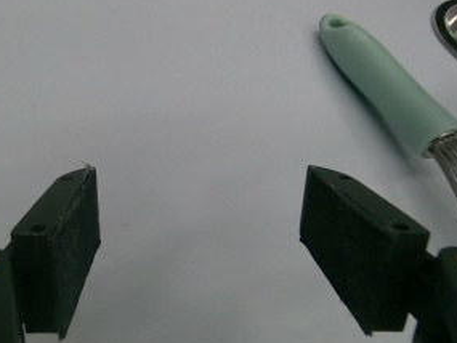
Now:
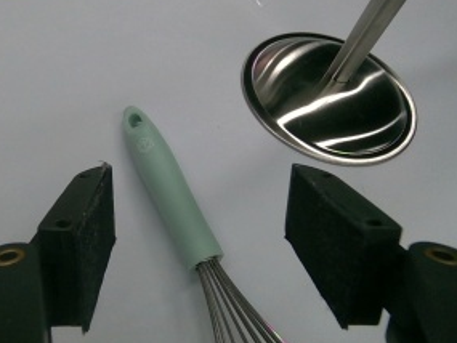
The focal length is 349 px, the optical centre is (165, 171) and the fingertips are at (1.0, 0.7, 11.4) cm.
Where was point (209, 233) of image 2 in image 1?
[441, 111]
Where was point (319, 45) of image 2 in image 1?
out of view
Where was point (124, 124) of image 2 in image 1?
[322, 26]
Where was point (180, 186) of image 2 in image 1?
[396, 70]
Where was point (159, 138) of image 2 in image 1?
[367, 34]
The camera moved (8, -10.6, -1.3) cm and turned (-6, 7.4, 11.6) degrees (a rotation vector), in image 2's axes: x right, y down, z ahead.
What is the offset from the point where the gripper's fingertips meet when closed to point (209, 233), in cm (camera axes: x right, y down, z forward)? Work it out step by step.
In image 1: (441, 111)
Lens distortion: small
With the camera's turn undone = (441, 111) rotated by (6, -7.4, -11.6) degrees = (362, 32)
Disparity in y = 32 - 233 = -201 px
Pixels from centre = 32 - 171 = -139 px
Depth = (focal length · move down - pixels from centre · move ahead) / disparity = (349 · (-10.6) - (-139) · (-1.3)) / (-201) = (-3699.4 - 180.7) / (-201) = -3880.1 / (-201) = 19.3 cm
Right of the camera = (x - centre x) · depth / focal length = (209 - 165) · 19.3 / 349 = 2.4 cm
Down from the camera = (y - centre y) · depth / focal length = (233 - 171) · 19.3 / 349 = 3.4 cm
From the fingertips = (right, down, depth) - fingertips = (2.4, 3.4, 19.3) - (1.0, 0.7, 11.4) = (1.4, 2.7, 7.9) cm
Would closing now pinch that exact spot? no
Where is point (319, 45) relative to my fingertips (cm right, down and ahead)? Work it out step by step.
In image 1: out of view, so can't triangulate
Estimated depth ≈ 31.5 cm
Right of the camera ≈ 14.0 cm
Down from the camera ≈ -11.5 cm
From the fingertips = (right, down, depth) - fingertips = (14.0, -11.5, 31.5) - (1.0, 0.7, 11.4) = (13.0, -12.2, 20.1) cm
Would closing now pinch that exact spot? no
